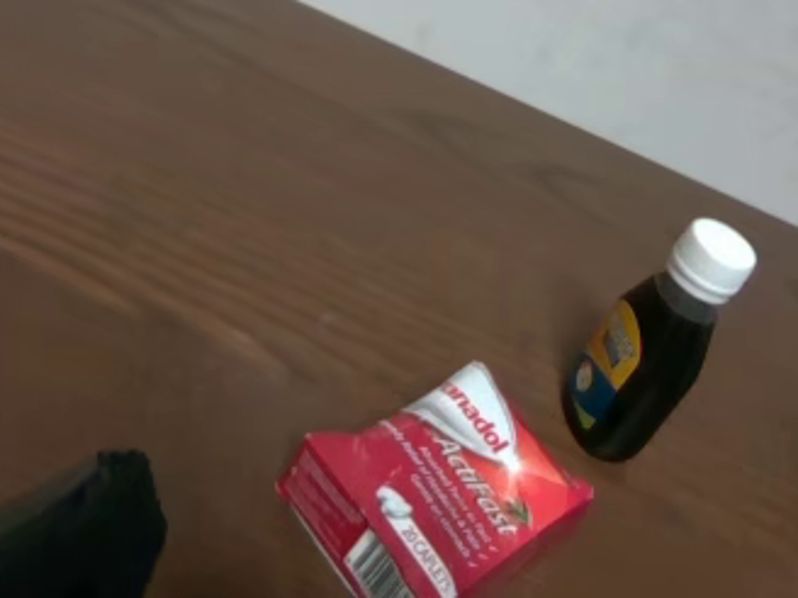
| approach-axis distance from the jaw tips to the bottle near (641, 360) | 0.191 m |
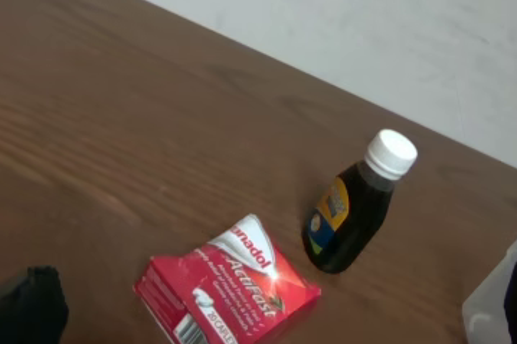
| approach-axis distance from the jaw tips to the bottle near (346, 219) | 0.191 m |
